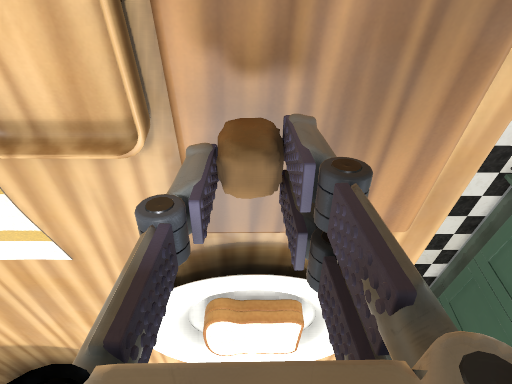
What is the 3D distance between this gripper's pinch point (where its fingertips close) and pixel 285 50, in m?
0.07

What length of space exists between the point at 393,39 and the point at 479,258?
1.88 m

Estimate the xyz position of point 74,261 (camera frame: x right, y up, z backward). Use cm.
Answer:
(-17.8, -6.8, -31.1)

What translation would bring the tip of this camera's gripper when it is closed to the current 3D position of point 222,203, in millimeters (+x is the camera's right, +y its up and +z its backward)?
(-22, -13, -103)

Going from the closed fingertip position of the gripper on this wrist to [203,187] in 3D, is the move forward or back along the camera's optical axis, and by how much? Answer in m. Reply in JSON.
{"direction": "back", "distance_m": 0.022}

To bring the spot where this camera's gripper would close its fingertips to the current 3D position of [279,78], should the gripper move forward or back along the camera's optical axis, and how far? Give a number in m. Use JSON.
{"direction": "forward", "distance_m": 0.037}

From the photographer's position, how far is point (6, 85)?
7.05 inches

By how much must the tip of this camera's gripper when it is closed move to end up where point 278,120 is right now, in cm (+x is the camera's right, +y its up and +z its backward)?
(1.6, 3.7, -5.4)

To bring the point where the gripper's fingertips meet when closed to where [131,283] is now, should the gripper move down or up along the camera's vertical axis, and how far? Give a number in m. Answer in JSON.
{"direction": "down", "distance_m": 0.025}

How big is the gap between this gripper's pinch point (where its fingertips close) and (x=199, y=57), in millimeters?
73

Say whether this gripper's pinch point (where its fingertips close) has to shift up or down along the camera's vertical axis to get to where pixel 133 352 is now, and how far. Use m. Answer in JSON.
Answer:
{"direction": "down", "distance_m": 0.037}

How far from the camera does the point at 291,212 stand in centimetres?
12.1

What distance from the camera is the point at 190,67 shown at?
6.37 inches

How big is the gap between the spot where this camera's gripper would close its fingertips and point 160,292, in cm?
6.2

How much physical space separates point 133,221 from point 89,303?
0.17 metres

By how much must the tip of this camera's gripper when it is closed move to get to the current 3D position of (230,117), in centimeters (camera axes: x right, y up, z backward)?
(-1.2, 3.8, -5.2)

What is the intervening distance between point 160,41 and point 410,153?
0.16m

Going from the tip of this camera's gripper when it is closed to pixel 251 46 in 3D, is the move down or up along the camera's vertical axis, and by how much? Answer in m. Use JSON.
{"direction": "up", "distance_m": 0.067}

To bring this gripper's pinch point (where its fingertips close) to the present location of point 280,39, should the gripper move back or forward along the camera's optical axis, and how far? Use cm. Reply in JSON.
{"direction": "forward", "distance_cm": 2.3}

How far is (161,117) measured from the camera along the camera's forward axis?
0.20 meters
